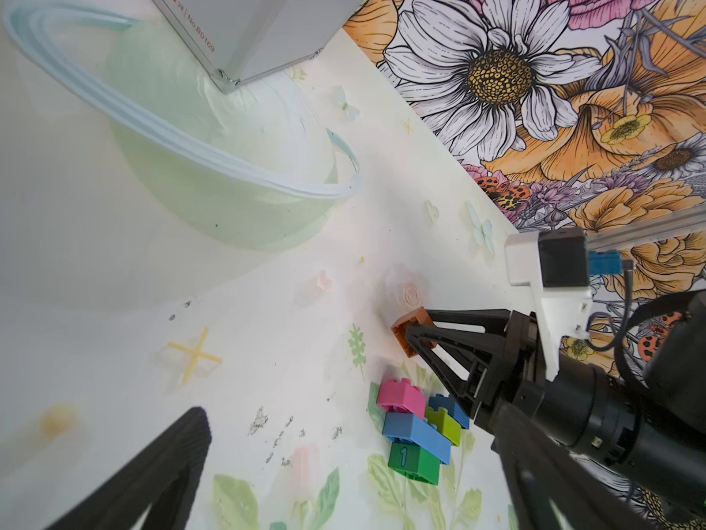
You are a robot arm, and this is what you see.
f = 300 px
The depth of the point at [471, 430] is 37.6 centimetres.
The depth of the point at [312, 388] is 23.3 centimetres.
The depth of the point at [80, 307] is 15.3 centimetres.
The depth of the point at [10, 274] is 13.9 centimetres.
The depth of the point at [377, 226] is 34.7 centimetres.
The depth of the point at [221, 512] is 17.4 centimetres.
